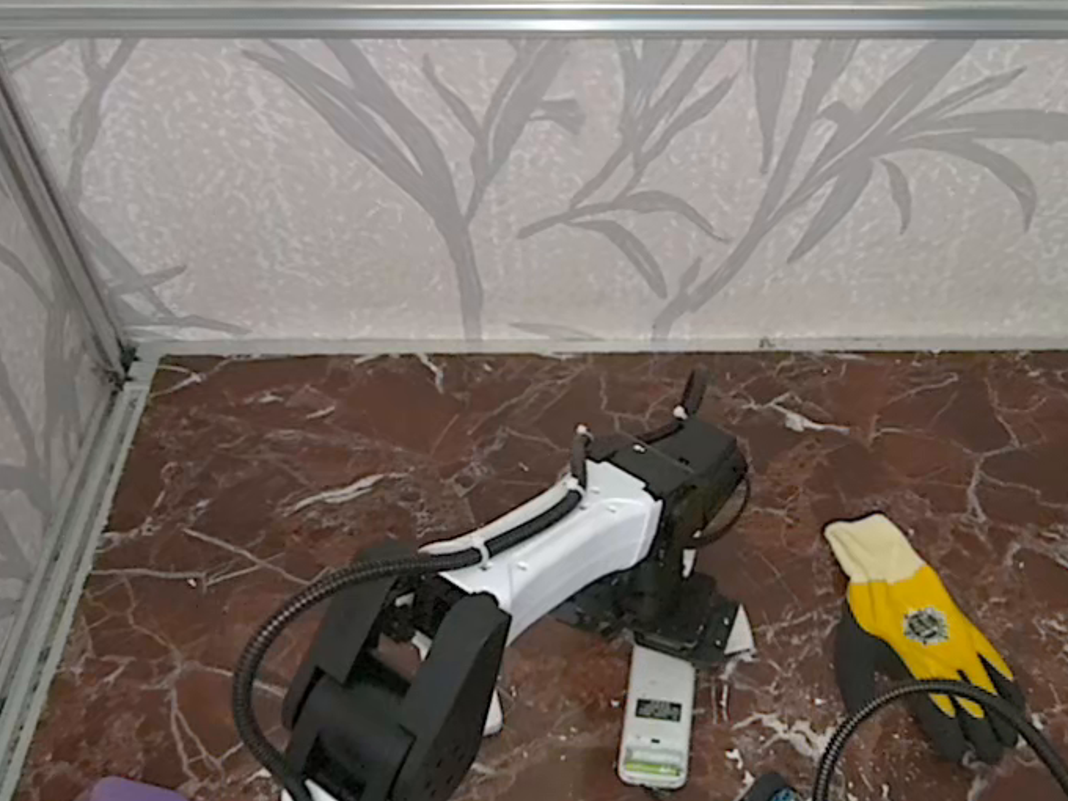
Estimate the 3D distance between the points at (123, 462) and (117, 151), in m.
0.305
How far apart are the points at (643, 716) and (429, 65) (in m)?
0.602
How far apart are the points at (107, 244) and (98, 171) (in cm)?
9.2
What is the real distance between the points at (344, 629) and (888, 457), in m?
0.689
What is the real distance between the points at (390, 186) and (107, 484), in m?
0.410
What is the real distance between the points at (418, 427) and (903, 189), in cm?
54.4
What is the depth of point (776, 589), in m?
1.060
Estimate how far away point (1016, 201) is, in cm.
115.7
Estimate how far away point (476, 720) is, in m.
0.624
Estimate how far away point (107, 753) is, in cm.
96.2
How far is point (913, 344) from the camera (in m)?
1.279
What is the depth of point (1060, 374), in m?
1.236
